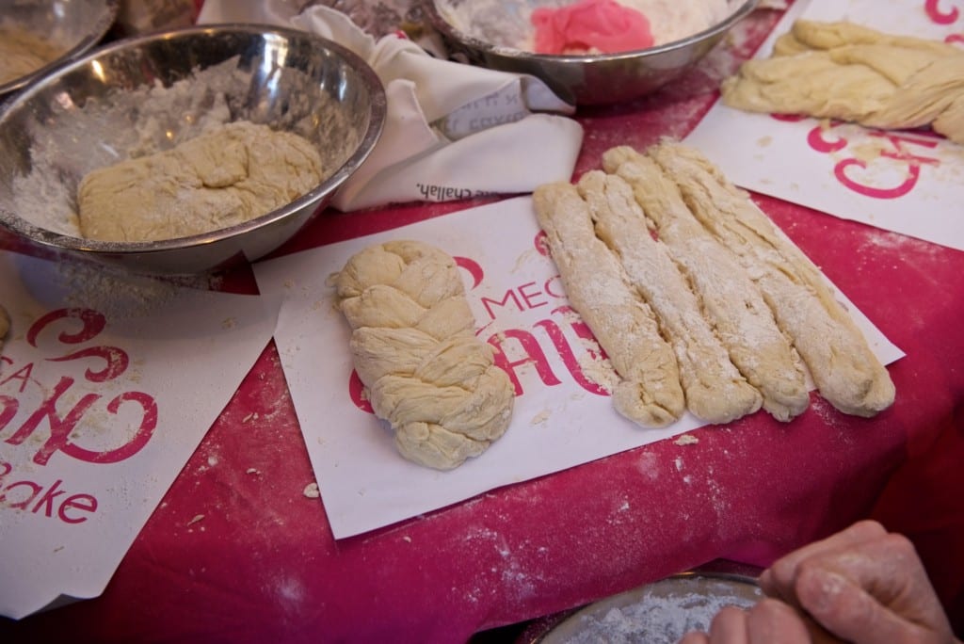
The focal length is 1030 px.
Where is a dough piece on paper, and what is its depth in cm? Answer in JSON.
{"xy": [785, 284], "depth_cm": 70.9}
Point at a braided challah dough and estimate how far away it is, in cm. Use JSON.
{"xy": [424, 353], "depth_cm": 66.6}
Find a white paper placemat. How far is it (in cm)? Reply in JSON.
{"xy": [506, 317], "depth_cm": 73.0}
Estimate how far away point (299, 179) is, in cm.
80.1
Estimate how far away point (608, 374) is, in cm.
68.2
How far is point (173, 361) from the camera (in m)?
0.723
